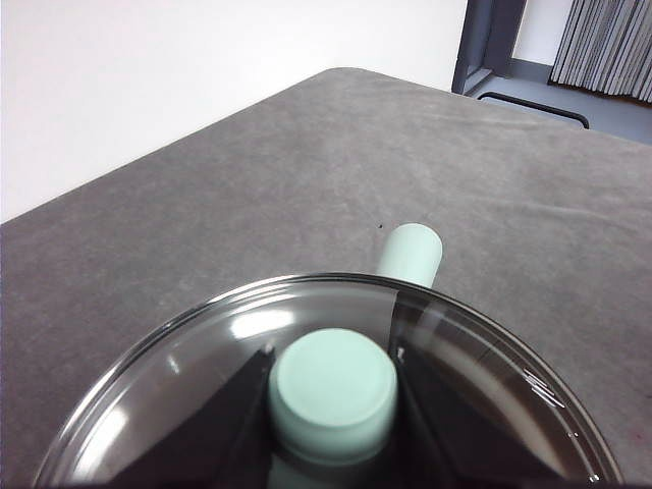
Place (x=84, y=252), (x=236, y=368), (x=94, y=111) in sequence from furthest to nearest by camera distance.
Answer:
(x=94, y=111)
(x=84, y=252)
(x=236, y=368)

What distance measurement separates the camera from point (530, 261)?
1.403ft

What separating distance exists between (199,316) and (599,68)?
3.157 m

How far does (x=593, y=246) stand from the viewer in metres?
0.449

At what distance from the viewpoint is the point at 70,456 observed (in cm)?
13.2

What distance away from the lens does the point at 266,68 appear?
26.07 inches

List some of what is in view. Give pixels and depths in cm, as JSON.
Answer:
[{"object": "lid knob", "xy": [333, 395], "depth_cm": 9.7}]

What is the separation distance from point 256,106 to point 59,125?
276 millimetres

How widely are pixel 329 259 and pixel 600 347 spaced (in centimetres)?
22.6

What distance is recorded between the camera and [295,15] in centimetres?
67.1

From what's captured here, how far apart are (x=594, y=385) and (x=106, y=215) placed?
0.442 m

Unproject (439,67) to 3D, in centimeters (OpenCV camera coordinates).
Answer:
(27.5, -46.1, 120.8)

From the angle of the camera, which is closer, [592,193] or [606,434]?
[606,434]

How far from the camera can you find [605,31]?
101.54 inches

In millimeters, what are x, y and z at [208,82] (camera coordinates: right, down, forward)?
(-157, -205, 583)

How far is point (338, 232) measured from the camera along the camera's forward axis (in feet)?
1.479

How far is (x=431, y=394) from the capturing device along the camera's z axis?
3.56 inches

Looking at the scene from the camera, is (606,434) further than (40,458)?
Yes
